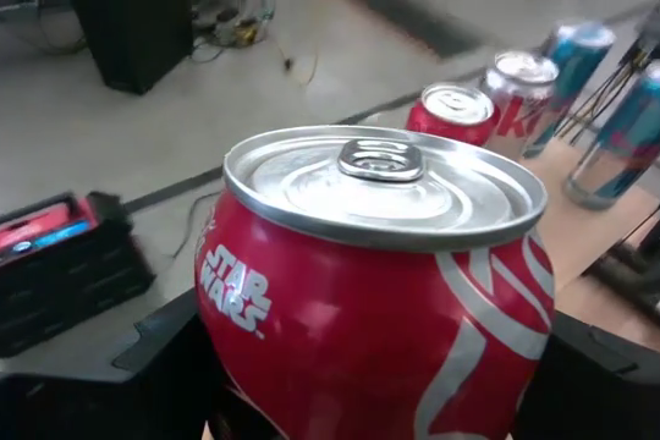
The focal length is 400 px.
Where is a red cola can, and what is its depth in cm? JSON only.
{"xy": [375, 279], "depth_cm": 6.1}
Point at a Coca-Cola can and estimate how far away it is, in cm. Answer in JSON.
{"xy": [520, 78], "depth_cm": 33.0}
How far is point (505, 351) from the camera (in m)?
0.06
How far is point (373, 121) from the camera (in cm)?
219.2
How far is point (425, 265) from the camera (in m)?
0.06
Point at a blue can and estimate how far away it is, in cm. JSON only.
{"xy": [579, 43], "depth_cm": 35.5}
